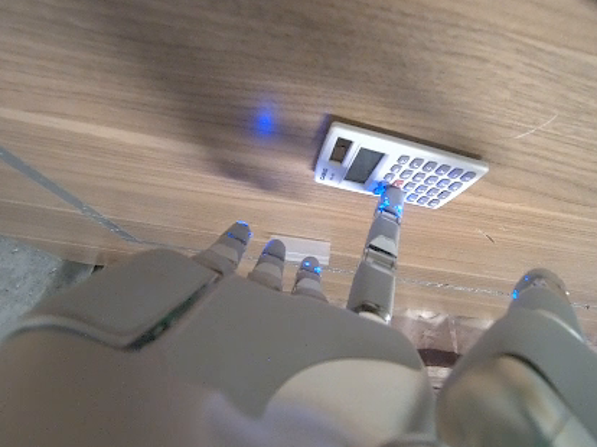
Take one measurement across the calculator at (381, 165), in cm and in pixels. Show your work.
Physical span ≈ 8.3 cm
Edges: (321, 150), (468, 188)
Span in the image = √((468 - 321)² + (188 - 150)²) = 152 px
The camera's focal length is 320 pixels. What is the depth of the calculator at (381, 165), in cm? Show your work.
Depth = focal length · physical span / span in the image = 320 · 8.3 / 152 = 17.5 cm
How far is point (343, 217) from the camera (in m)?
0.261
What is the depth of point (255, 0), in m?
0.105
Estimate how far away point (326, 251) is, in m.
0.329
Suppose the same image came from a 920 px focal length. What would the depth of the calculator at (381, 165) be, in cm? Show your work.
Depth = focal length · physical span / span in the image = 920 · 8.3 / 152 = 50.2 cm
